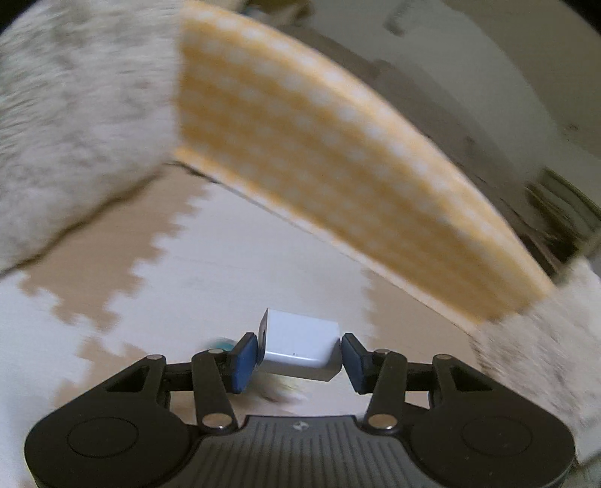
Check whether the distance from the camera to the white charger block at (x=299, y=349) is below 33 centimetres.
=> Yes
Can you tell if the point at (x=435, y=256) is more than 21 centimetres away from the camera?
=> Yes
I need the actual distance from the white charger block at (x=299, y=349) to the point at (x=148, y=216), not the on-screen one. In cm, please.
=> It comes to 25.8 centimetres.
